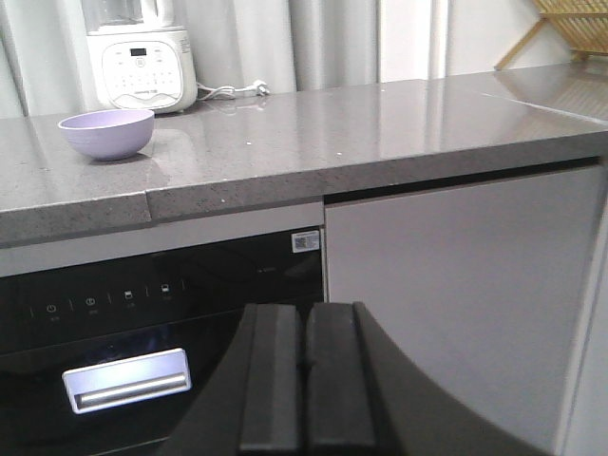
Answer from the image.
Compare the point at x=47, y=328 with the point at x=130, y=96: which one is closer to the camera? The point at x=47, y=328
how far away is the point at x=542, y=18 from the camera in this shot 50.6 in
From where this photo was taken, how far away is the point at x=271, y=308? 4.4 in
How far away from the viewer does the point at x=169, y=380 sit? 27.2 in
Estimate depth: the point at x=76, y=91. 43.5 in
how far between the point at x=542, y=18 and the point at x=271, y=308 57.3 in
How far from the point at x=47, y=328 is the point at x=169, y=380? 7.2 in
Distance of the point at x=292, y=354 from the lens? 3.7 in
